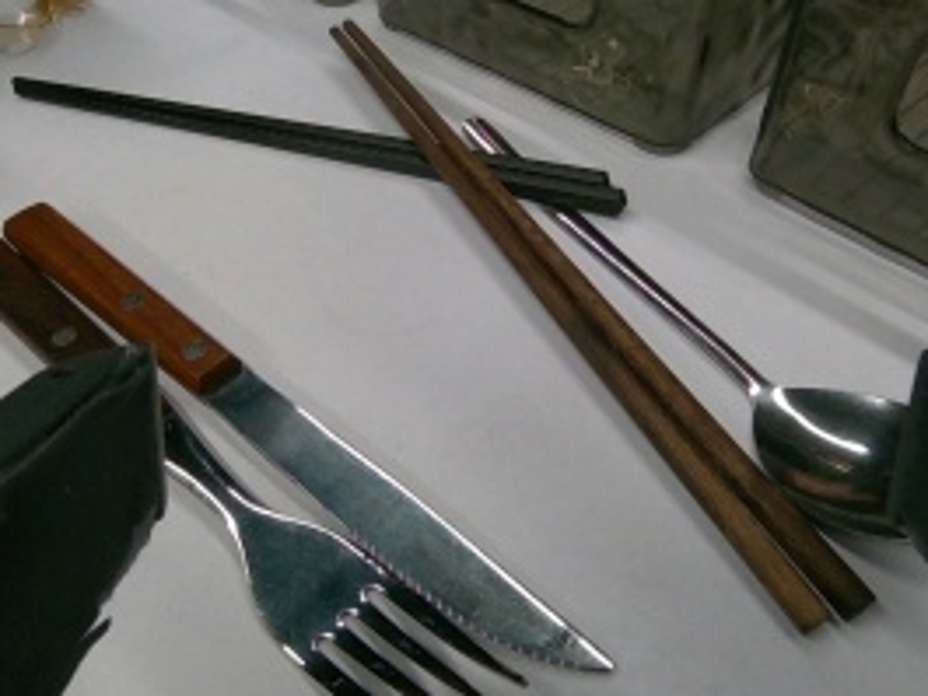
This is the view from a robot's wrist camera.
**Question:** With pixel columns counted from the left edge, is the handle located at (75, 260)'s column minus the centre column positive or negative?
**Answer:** negative

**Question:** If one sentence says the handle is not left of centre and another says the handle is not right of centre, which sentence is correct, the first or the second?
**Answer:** the second

